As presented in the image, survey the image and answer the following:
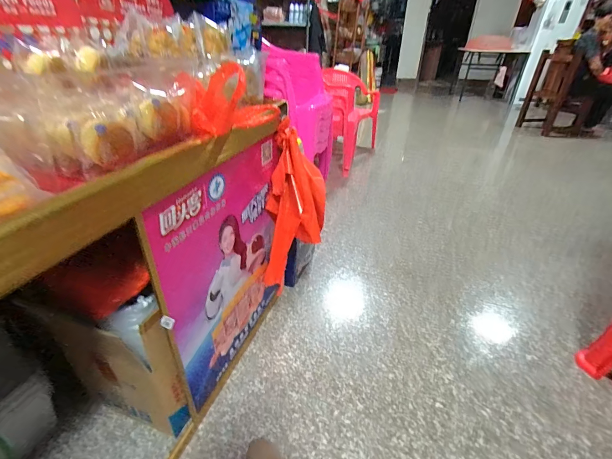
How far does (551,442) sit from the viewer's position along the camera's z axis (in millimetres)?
802

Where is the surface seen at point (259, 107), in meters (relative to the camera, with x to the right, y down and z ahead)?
(-0.094, -0.247, 0.630)

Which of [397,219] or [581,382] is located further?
[397,219]

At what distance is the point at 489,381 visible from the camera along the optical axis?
93.3 centimetres

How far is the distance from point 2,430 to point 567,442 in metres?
1.294

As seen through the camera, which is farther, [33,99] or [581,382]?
[581,382]

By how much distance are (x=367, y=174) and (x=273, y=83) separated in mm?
1100

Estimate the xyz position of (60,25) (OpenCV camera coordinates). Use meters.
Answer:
(-0.477, -0.396, 0.595)

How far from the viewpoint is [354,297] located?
1.215 metres

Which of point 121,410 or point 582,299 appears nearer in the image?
point 121,410

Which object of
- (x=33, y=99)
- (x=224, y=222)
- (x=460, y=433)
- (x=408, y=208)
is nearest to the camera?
(x=33, y=99)

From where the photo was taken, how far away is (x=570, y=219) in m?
1.652

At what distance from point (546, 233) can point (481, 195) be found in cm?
45.3

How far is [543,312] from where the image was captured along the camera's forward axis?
1169mm

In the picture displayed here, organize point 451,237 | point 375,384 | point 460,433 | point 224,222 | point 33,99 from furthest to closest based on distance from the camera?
point 451,237
point 375,384
point 460,433
point 224,222
point 33,99

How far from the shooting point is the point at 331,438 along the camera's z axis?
788 mm

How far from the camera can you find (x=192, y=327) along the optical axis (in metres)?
0.684

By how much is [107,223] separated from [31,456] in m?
0.665

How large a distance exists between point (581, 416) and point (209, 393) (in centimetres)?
99.8

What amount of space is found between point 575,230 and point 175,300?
1.868 meters

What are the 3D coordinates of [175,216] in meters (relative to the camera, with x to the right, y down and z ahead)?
(-0.237, -0.024, 0.559)

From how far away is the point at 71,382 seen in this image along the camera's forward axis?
0.735 metres

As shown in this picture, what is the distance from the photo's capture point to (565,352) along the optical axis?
1028mm
